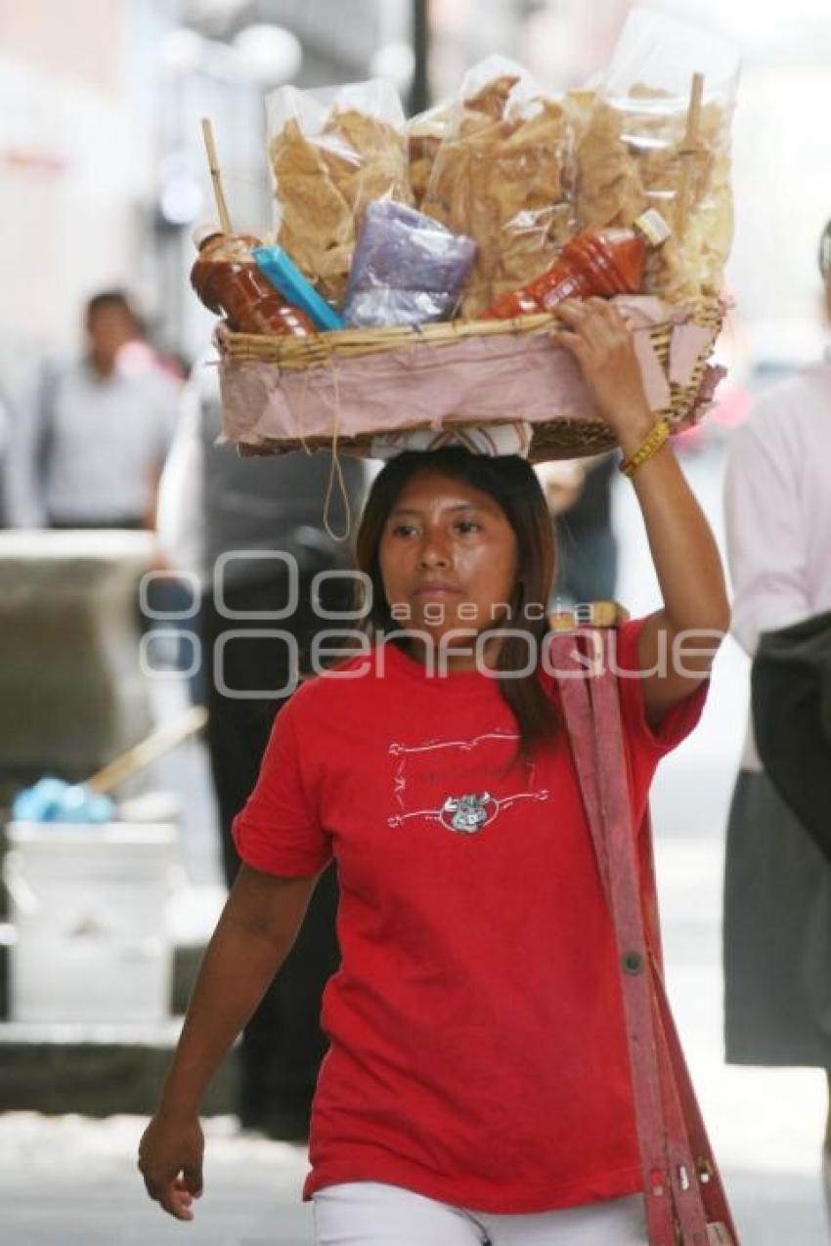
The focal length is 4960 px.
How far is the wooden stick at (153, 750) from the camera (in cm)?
1532.0
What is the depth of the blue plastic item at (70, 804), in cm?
1328.1
